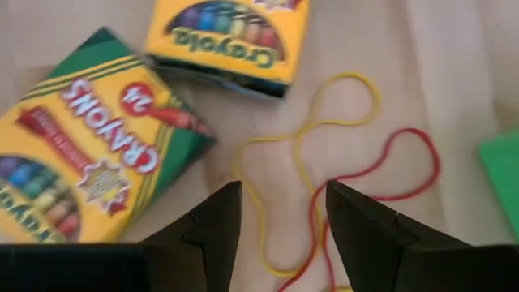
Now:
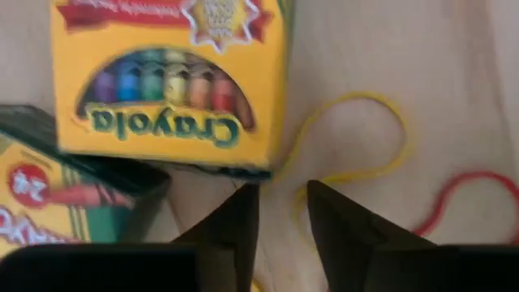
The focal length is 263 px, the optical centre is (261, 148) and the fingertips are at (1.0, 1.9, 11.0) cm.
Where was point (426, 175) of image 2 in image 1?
[378, 127]
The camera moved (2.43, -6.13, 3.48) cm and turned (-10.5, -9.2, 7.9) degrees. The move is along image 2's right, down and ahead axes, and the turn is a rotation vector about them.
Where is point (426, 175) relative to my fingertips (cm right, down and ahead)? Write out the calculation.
In image 1: (378, 127)
Lens distortion: small
Corrected for the turn = (378, 127) rotated by (10.5, 9.2, -7.9) degrees = (431, 51)
Parallax in y = 51 - 175 = -124 px
Pixels from centre = 51 - 148 = -97 px
Depth = (focal length × move down - pixels from centre × move ahead) / parallax = (263 × (-6.13) - (-97) × 3.48) / (-124) = (-1612.19 - (-337.56)) / (-124) = -1274.63 / (-124) = 10.3 cm
Right of the camera = (x - centre x) × depth / focal length = (426 - 261) × 10.3 / 263 = 6.5 cm
Down from the camera = (y - centre y) × depth / focal length = (175 - 148) × 10.3 / 263 = 1.1 cm
Offset = (right, down, depth) - fingertips = (6.5, 1.1, 10.3) - (1.0, 1.9, 11.0) = (5.5, -0.8, -0.7) cm
Would closing now pinch that exact spot? no
